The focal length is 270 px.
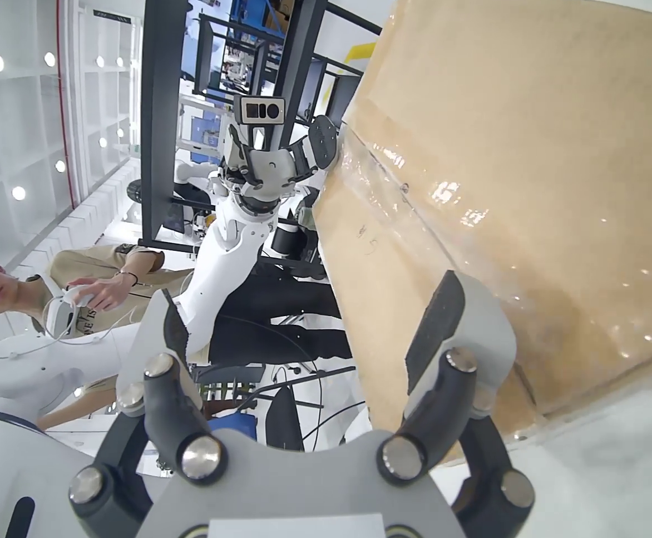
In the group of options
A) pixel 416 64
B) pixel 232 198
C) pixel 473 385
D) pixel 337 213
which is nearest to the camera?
pixel 473 385

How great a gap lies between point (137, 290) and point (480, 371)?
3.376 feet

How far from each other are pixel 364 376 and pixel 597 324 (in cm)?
14.3

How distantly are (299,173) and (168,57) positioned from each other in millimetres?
569

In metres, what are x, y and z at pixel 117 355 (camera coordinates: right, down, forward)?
(-0.384, 0.162, 0.472)

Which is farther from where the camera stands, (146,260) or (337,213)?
(146,260)

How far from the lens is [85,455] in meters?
0.35

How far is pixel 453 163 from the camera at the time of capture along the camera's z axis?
0.14 meters

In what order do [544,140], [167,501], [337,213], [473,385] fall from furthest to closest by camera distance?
[337,213], [544,140], [473,385], [167,501]

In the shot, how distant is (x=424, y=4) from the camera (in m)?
0.17

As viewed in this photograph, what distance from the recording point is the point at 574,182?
8.8 centimetres

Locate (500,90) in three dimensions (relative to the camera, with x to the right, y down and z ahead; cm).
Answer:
(7.9, -8.0, 11.5)

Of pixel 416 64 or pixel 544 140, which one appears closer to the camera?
pixel 544 140

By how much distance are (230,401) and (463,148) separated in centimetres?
233.1

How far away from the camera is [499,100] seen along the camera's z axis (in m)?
0.12

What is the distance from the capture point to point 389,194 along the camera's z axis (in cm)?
19.1

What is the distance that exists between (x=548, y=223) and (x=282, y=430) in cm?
138.6

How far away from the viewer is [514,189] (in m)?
0.11

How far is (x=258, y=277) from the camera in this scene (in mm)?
1010

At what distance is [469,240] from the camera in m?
0.12

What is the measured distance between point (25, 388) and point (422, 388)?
57.9cm

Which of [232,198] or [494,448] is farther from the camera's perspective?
[232,198]

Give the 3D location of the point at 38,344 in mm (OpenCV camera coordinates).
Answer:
(-470, 126, 397)
